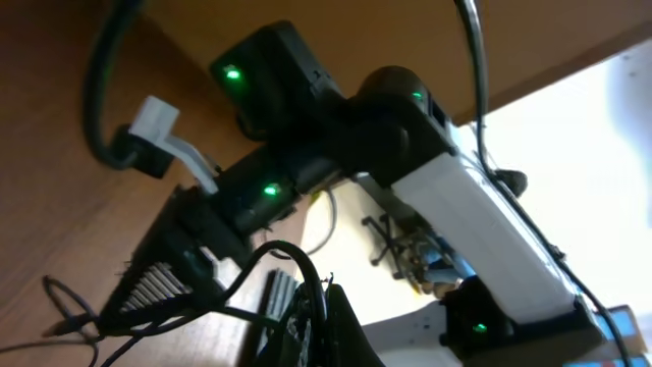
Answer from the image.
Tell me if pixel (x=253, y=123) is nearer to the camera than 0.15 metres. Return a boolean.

false

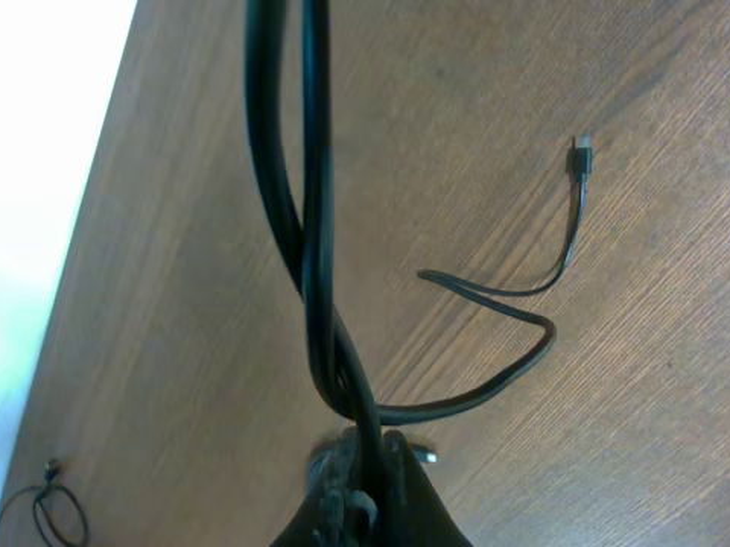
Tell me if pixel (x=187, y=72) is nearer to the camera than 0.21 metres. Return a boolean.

false

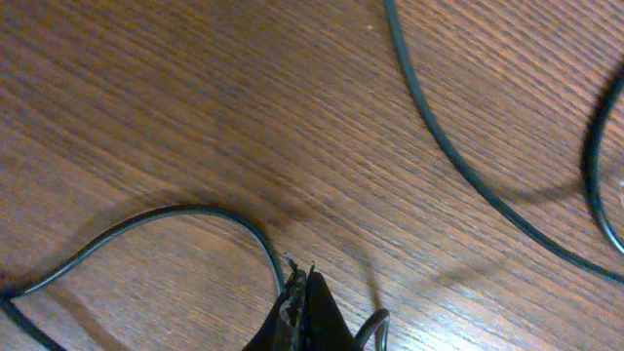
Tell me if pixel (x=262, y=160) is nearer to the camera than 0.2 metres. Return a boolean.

true

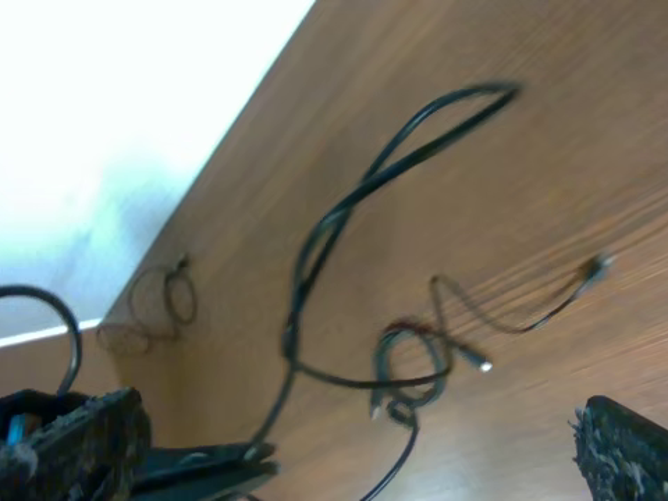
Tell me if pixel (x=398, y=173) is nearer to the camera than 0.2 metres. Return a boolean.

false

